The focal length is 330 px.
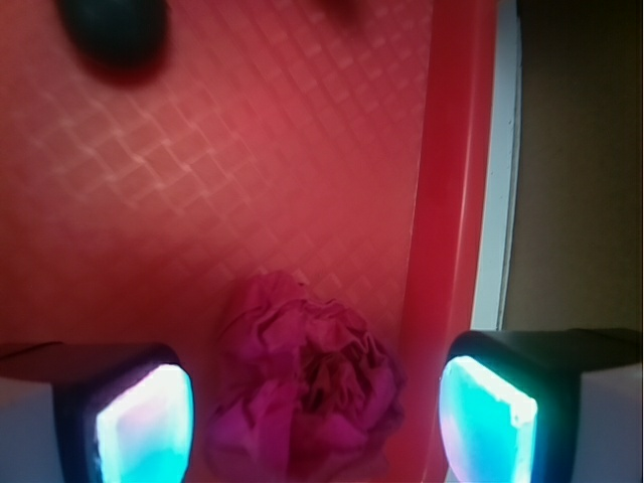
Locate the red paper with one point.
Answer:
[303, 393]

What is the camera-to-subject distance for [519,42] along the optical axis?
152 mm

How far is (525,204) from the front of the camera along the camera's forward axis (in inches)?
5.93

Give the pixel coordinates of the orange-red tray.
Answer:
(182, 231)

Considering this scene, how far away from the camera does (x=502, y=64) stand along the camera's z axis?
14.6 centimetres

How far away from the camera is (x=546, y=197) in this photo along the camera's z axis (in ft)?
0.469

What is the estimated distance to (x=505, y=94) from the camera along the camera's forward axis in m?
0.148

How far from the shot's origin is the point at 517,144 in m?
0.153

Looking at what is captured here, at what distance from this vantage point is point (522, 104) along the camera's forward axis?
0.153 meters

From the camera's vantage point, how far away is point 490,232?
0.145 meters
